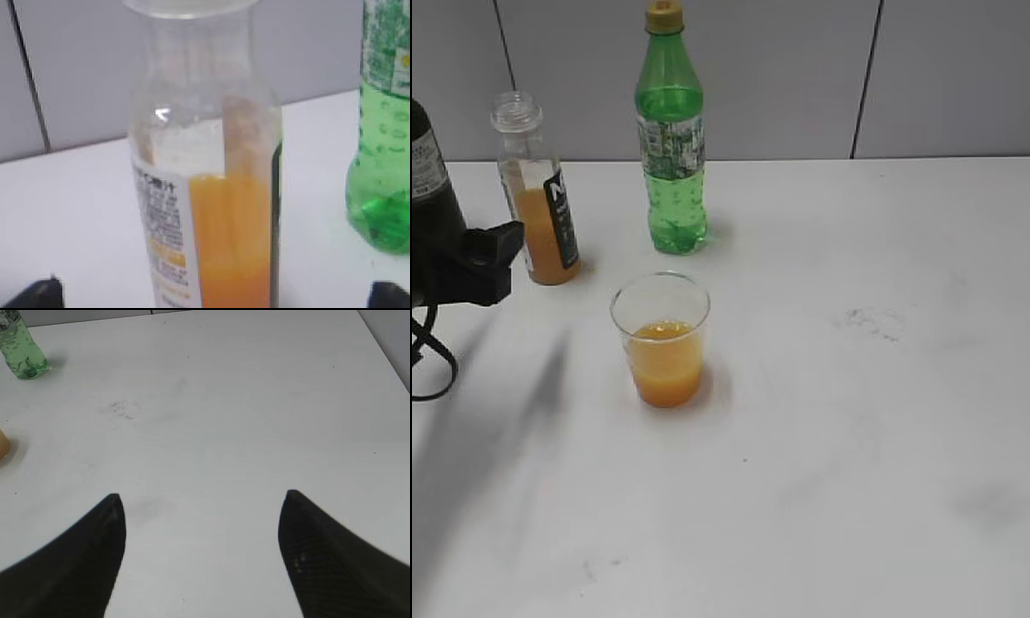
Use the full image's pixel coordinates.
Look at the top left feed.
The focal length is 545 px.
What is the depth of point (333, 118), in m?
0.412
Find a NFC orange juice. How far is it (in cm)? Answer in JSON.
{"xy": [208, 204], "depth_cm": 17.2}
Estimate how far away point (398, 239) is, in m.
0.286
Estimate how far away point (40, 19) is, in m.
0.344
